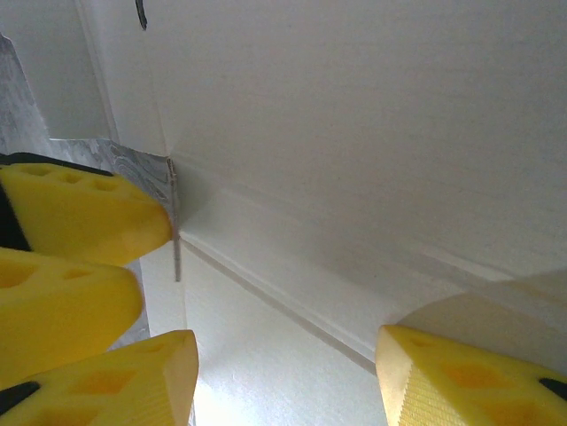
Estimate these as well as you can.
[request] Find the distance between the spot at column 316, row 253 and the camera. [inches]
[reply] 4.2 inches
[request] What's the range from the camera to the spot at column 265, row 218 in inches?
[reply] 4.7 inches
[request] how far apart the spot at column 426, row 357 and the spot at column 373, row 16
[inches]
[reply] 2.9 inches
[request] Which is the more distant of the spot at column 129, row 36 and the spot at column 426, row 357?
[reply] the spot at column 129, row 36
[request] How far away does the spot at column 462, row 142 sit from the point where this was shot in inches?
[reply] 2.7 inches
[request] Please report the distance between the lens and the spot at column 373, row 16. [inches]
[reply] 3.0 inches
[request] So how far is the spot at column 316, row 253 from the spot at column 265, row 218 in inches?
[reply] 0.9 inches
